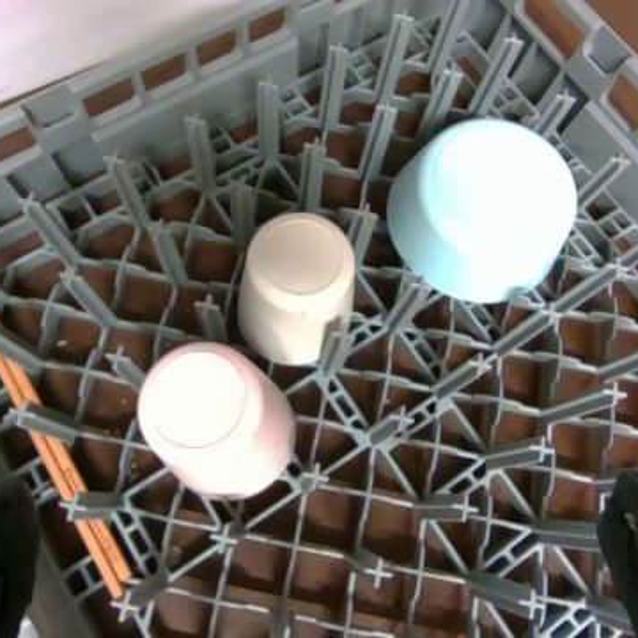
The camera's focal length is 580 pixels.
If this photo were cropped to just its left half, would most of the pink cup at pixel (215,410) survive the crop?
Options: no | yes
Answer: yes
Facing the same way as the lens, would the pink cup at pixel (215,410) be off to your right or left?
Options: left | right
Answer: left
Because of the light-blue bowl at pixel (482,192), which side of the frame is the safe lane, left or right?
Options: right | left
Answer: left
